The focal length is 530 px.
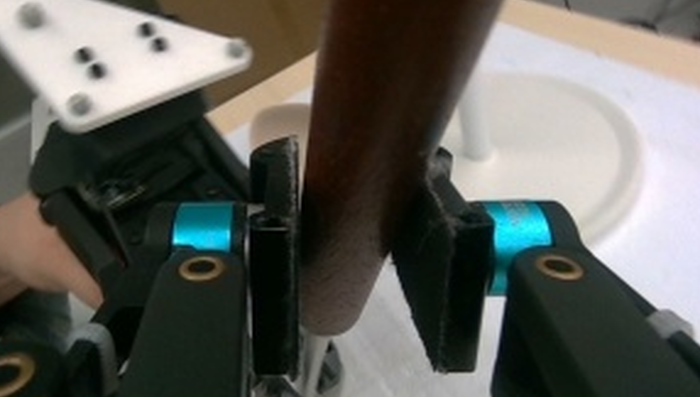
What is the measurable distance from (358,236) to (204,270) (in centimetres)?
3.1

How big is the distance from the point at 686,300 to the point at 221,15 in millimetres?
1729

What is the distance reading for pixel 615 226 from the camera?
34.4 cm

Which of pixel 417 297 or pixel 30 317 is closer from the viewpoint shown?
pixel 417 297

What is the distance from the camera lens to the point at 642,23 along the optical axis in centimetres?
160.8

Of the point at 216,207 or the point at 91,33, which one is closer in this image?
the point at 216,207

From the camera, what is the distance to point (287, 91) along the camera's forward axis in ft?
1.913

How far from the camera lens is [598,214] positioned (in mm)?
342

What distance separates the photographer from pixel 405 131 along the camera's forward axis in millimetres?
73

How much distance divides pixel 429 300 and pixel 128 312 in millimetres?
47

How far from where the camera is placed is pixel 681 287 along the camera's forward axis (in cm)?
30.8

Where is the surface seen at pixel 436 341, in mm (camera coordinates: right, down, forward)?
(14, 23, 90)

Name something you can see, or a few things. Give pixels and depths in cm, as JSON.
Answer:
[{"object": "handle", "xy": [397, 52], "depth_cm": 6.2}]

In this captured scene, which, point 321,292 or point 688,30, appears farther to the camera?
point 688,30

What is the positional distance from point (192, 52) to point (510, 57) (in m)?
0.409

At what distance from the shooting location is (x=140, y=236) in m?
0.190

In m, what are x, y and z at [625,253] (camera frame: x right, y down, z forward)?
(0.159, 0.031, 0.331)

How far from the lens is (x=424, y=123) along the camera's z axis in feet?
0.239
